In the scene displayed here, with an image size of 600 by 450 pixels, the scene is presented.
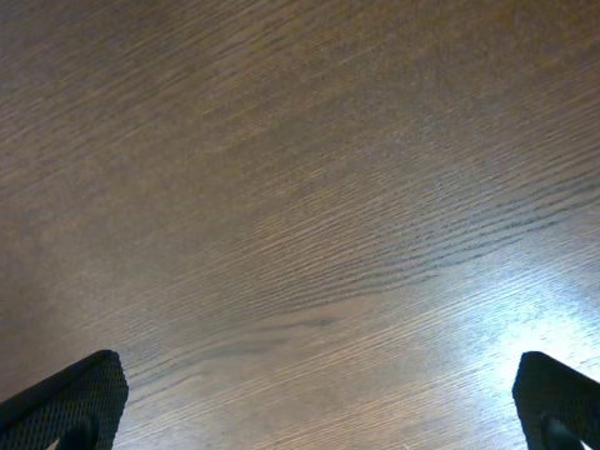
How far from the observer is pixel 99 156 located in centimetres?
26.8

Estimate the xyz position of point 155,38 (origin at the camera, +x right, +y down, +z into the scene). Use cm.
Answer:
(-8.7, -11.3, 24.8)

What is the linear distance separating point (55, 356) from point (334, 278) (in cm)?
21.4

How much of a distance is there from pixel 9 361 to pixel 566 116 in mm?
418

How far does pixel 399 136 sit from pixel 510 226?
3.63 inches

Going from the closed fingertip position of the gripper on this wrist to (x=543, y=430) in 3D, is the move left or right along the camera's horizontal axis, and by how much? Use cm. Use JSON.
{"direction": "right", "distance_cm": 4.7}

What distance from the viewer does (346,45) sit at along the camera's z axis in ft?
0.783

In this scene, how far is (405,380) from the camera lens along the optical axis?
282mm

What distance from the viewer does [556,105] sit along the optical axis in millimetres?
234

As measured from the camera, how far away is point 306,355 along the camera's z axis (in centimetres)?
28.5

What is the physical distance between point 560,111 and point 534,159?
0.031m

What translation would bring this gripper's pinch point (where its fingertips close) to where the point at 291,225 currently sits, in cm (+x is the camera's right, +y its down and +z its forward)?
(-0.9, -3.4, 17.1)

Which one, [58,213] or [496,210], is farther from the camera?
[58,213]

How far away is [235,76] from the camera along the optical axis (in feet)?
0.815

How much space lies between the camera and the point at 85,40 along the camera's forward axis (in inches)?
9.93

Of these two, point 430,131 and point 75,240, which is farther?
point 75,240

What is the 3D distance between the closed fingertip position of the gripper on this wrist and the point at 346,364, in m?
0.202

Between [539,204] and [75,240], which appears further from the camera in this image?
[75,240]

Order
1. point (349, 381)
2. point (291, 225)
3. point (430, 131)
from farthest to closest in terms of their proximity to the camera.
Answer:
point (349, 381), point (291, 225), point (430, 131)

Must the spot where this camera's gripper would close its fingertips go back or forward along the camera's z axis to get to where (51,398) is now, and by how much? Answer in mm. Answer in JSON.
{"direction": "back", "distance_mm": 22}

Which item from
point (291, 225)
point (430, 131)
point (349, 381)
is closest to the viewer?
point (430, 131)

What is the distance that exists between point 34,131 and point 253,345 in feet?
0.663

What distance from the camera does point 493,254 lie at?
0.257 metres

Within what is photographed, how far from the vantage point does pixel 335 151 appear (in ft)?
0.829

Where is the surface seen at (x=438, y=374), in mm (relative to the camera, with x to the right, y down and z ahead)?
(97, 105, 279)

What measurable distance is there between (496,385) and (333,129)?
21.0cm

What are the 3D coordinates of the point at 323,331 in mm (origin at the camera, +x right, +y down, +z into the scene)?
(16, 74, 280)
